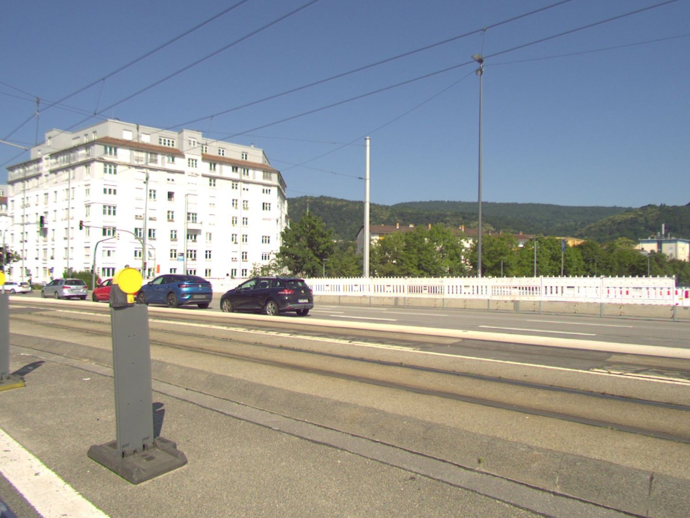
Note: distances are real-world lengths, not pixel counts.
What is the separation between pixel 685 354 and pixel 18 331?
44.4ft

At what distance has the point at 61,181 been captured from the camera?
6712 centimetres

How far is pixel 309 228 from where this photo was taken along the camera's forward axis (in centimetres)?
6074

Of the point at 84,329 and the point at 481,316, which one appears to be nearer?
the point at 84,329

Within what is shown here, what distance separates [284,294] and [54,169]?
69465 mm

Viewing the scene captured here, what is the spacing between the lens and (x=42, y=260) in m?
70.4

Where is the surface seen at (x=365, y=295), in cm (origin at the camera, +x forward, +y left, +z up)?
(2423, -110, -191)

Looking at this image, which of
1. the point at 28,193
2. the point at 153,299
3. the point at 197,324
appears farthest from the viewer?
the point at 28,193

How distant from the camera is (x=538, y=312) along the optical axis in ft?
59.8

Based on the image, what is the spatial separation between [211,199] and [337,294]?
52402 millimetres

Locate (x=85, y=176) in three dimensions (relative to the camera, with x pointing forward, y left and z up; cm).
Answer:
(6308, 3628, 1117)

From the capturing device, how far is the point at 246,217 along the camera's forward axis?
76.0 metres

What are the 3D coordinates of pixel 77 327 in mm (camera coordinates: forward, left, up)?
(11662, 6942, -1728)

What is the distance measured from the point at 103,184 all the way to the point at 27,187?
911 inches

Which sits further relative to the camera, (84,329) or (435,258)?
(435,258)

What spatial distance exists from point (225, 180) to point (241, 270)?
47.5 feet

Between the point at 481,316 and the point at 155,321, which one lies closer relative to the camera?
the point at 155,321

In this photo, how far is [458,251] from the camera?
77.3 meters

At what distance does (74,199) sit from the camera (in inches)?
2551

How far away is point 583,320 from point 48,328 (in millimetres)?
16551

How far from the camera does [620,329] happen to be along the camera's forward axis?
42.3 ft

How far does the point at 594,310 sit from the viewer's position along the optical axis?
55.6 ft

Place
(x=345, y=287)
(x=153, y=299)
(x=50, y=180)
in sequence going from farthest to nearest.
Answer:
(x=50, y=180), (x=345, y=287), (x=153, y=299)
